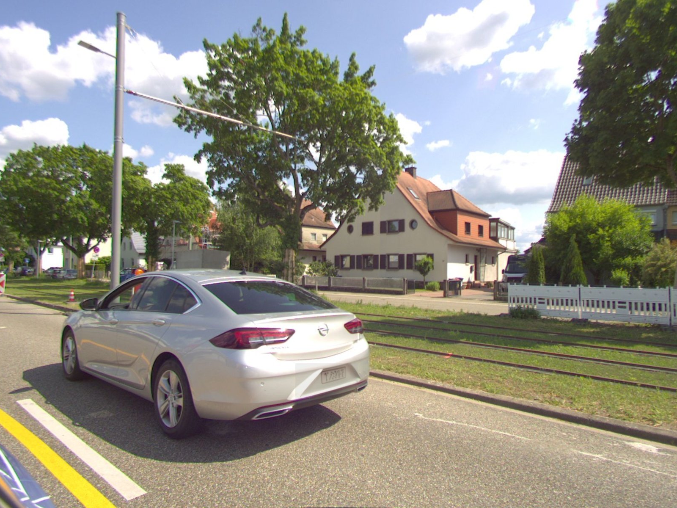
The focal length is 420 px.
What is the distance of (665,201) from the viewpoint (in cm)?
2571

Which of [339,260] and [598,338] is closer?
[598,338]

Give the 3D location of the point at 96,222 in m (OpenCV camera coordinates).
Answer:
(-24.16, -3.06, 42.28)

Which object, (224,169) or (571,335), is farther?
(224,169)

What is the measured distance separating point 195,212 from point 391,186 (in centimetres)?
1594

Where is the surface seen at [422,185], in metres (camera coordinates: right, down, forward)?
(7.81, -6.18, 39.18)

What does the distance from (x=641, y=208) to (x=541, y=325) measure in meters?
20.5

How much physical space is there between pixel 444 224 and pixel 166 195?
21.2 metres

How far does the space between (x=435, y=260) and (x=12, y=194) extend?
138 feet

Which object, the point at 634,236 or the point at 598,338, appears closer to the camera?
the point at 598,338

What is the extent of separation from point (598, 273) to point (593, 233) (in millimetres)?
2725

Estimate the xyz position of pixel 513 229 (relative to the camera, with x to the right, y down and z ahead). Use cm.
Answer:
(1729, -235, 4142)

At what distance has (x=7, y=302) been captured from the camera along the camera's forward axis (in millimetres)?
19548

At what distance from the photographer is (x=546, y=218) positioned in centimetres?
2641

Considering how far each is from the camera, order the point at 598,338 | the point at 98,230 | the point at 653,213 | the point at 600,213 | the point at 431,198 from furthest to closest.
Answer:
the point at 98,230
the point at 431,198
the point at 653,213
the point at 600,213
the point at 598,338

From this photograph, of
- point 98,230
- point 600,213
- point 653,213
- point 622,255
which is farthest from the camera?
point 98,230

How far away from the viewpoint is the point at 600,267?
23.7 metres

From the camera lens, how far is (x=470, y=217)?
34184mm

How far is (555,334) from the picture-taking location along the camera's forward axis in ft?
35.1

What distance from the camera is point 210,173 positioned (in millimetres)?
24966

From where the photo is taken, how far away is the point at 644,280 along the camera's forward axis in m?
19.0

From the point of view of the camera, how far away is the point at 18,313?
1490 centimetres

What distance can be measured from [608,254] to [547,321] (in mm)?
11509
